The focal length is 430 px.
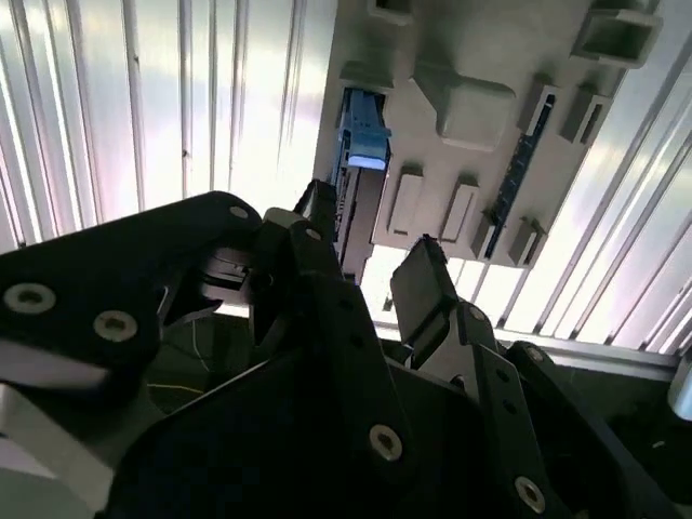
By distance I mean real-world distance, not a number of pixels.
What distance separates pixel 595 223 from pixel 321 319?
14.92 inches

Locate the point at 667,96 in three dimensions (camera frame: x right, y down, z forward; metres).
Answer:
(0.248, -0.123, 0.324)

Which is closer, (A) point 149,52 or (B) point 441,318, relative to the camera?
(B) point 441,318

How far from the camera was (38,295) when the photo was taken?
63mm

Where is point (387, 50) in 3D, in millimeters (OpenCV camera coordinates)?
(31, -149, 308)

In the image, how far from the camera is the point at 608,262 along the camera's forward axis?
40.0cm

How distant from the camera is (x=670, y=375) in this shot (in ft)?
1.545

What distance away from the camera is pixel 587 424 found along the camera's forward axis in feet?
0.309

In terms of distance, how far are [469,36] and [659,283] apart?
302 mm

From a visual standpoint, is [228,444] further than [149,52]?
No

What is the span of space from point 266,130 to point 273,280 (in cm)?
26.7

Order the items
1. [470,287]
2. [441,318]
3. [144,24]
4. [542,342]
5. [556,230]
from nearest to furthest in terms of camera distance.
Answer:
1. [441,318]
2. [144,24]
3. [556,230]
4. [470,287]
5. [542,342]

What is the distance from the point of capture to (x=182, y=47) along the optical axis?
31.6cm

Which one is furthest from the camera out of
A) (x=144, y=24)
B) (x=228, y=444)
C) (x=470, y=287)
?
(x=470, y=287)

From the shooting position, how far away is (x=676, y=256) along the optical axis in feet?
1.294

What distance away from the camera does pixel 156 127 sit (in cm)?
34.9

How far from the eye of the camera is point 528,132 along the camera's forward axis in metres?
0.311

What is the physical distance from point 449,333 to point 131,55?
0.328 meters

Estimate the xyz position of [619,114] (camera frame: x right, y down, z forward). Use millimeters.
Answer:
(215, -112, 332)

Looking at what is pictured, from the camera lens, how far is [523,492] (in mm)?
66

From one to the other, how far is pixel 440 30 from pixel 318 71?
3.64 inches

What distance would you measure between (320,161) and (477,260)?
0.515 feet

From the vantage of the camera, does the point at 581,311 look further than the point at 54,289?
Yes
